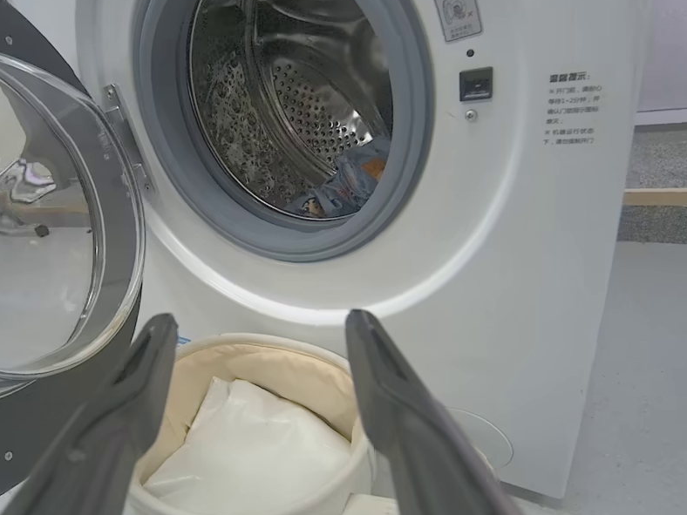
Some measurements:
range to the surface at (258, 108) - 76.3 centimeters.
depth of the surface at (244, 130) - 73.7 centimeters.
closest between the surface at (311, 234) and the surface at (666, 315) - The surface at (311, 234).
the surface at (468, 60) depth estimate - 32.9 centimeters.
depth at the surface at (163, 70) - 45.5 centimeters.
